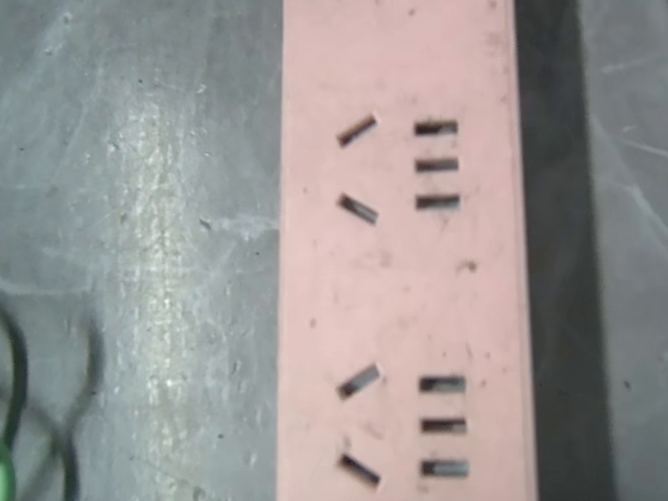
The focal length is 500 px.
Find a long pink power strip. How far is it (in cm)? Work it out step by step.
Position in the image: (401, 227)
Endpoints: (279, 286), (527, 286)
Apparent size = 527 - 279 = 248 px
Actual size ~ 4.2 cm
Depth = focal length * actual size / apparent size = 500 * 4.2 / 248 = 8.5 cm
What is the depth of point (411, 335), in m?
0.08
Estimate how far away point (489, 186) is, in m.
0.09
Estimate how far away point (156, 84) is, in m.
0.13
